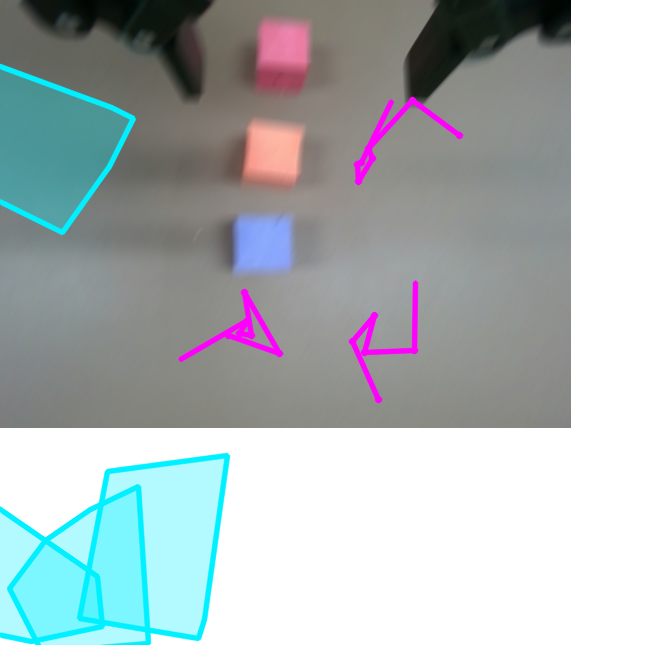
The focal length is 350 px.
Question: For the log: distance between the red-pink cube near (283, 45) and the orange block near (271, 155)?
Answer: 13.8 centimetres

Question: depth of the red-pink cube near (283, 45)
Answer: 41.1 centimetres

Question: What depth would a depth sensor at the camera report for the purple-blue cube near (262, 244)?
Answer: 37.2 centimetres

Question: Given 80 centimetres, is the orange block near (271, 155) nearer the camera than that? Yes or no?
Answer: Yes

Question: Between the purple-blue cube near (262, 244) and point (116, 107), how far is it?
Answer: 26.3 centimetres

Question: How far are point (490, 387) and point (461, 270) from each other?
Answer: 14.7 centimetres

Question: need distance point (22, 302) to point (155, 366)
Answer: 17.0 centimetres

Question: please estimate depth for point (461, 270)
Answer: 44.9 centimetres

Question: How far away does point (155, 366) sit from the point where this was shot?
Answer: 39.9 centimetres

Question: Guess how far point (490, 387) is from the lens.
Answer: 43.0 centimetres

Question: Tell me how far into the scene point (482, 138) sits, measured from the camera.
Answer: 48.0 centimetres

